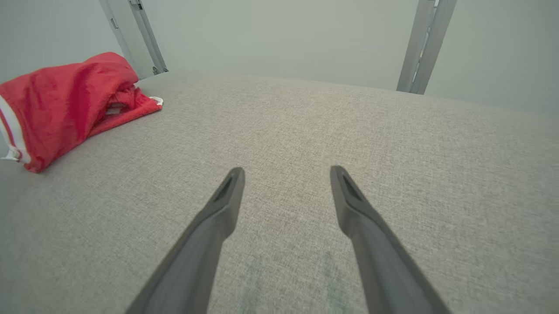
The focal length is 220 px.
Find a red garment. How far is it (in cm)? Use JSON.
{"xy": [61, 97], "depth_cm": 26.8}
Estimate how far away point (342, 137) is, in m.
0.242
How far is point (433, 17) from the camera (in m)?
0.494
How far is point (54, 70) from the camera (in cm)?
27.5
